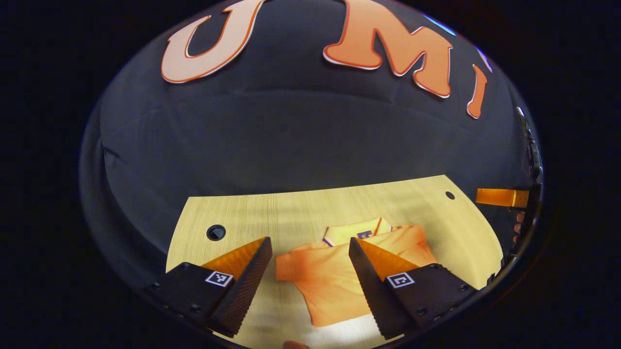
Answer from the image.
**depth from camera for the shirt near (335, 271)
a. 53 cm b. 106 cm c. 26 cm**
c. 26 cm

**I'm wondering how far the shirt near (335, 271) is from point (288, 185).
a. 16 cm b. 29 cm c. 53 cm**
b. 29 cm

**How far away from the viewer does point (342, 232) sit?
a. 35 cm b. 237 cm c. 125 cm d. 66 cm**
a. 35 cm

